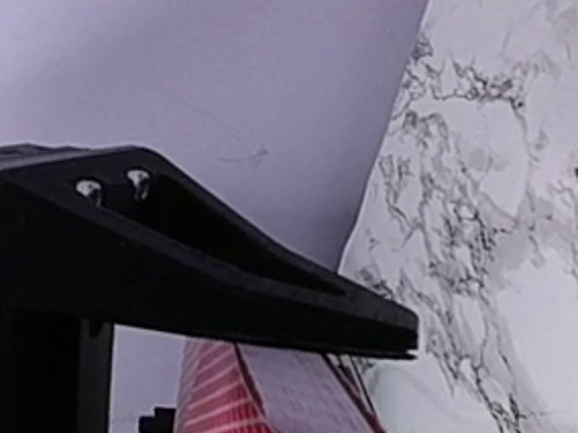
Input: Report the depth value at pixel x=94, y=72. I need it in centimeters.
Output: 54.0 cm
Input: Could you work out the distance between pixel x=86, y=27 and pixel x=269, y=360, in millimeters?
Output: 476 mm
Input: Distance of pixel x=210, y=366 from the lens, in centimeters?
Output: 12.4 cm
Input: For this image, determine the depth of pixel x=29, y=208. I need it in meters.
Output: 0.105 m
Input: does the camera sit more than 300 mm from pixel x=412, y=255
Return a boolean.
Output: True
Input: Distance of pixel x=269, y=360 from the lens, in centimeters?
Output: 10.8 cm
